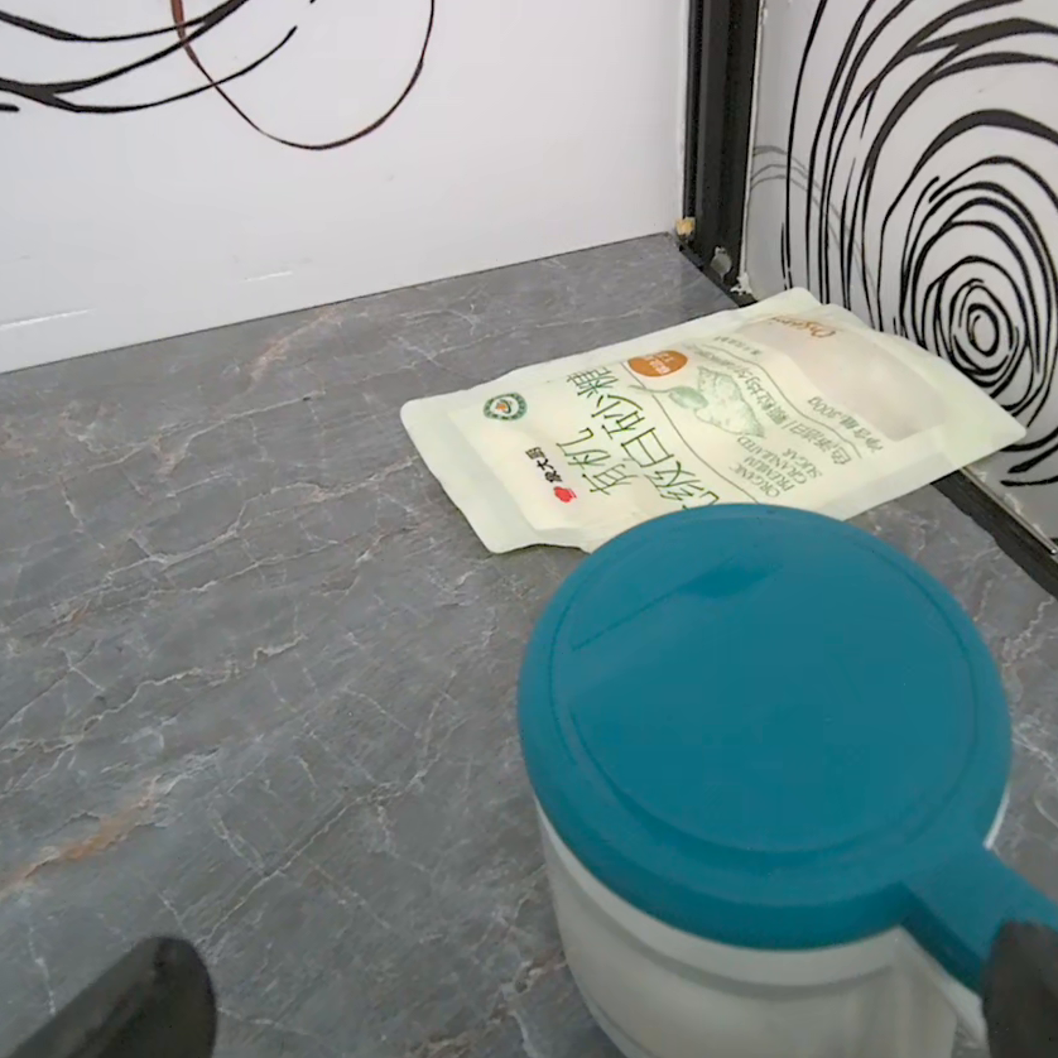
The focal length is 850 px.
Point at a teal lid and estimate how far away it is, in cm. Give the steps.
Position in the image: (760, 678)
Endpoints: (518, 686), (1008, 768)
Span in the image = √((1008 − 518)² + (768 − 686)²) = 497 px
Physical span ≈ 8.1 cm
Distance = focal length × physical span ÷ span in the image = 850 × 8.1 ÷ 497 = 13.9 cm
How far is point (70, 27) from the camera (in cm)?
38.8
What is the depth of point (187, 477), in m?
0.341
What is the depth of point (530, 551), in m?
0.299
